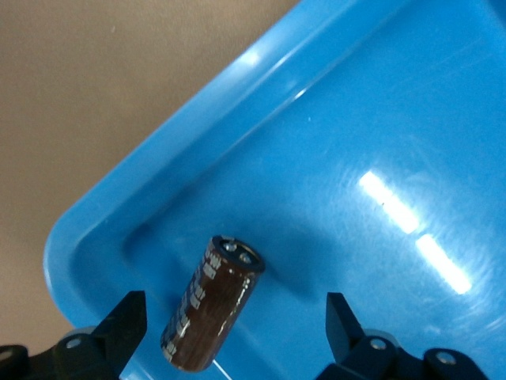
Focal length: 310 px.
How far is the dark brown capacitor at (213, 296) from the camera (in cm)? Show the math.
Actual size ≈ 6.6 cm
Edges: (175, 366), (244, 243)
Size in the image = √((244 − 175)² + (366 − 243)²) = 141 px
Distance = focal length × actual size / size in the image = 310 × 6.6 / 141 = 14.5 cm
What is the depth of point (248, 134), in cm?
15.0
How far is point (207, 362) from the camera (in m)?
0.148
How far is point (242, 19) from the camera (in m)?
0.145
